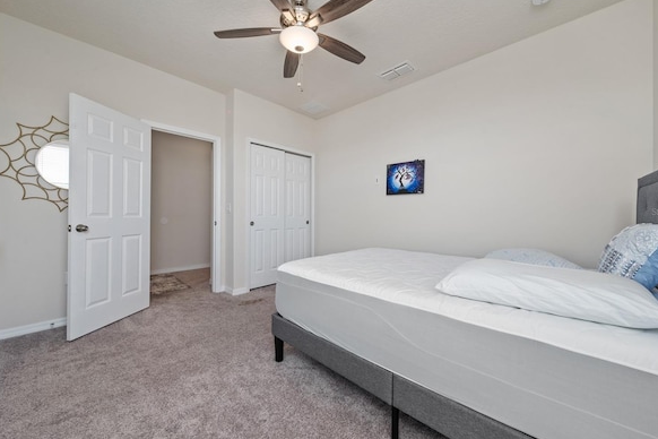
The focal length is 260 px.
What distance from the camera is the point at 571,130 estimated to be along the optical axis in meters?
2.13

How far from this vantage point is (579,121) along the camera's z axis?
210 cm

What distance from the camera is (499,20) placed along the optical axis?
210 centimetres

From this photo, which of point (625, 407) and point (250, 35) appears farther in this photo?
point (250, 35)

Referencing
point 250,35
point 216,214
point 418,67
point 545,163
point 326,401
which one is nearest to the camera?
point 326,401

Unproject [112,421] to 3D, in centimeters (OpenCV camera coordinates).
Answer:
(-109, 102, 134)

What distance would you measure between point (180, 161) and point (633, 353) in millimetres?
5728

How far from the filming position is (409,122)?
3.14 metres

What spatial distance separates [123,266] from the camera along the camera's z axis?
2.61 metres

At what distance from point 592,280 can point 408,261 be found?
3.89 ft

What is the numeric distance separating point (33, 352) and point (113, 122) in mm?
1996

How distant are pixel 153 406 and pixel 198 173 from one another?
4.44m

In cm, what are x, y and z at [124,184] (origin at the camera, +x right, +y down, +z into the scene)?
(-207, -36, 260)

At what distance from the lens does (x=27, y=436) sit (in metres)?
1.25

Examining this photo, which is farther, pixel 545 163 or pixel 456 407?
pixel 545 163

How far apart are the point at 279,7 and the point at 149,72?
7.00ft

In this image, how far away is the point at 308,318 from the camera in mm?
1620

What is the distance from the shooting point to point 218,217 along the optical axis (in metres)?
3.48

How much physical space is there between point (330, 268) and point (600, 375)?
4.04ft

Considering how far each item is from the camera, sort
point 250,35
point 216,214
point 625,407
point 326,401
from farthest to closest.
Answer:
point 216,214
point 250,35
point 326,401
point 625,407

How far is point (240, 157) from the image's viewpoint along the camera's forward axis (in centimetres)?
341

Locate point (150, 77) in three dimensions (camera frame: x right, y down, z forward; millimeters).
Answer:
(-2026, -1621, 2876)
